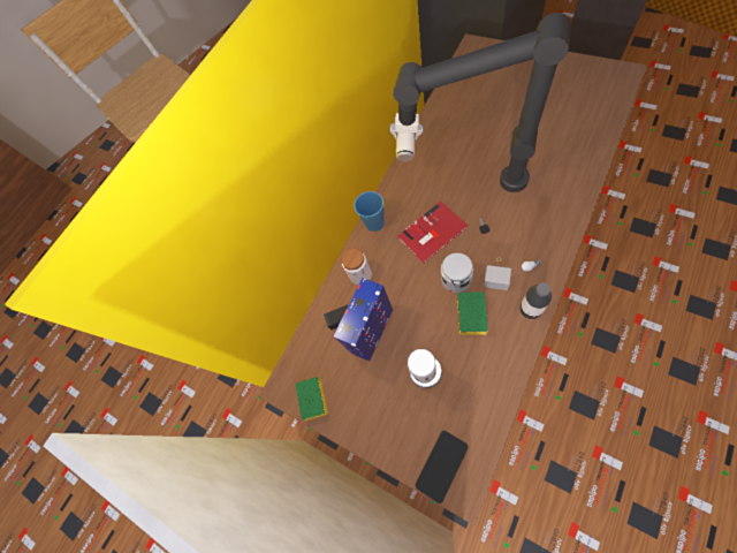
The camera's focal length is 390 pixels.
the sponge at (472,313) depth (from camera): 106 centimeters.
the cup at (369,207) range from camera: 124 centimeters.
camera range to point (327,264): 167 centimeters.
farther from lens, the jar at (456,272) or the can at (423,365): The jar.
farther target (point (75,505), point (313,308)): Point (75,505).
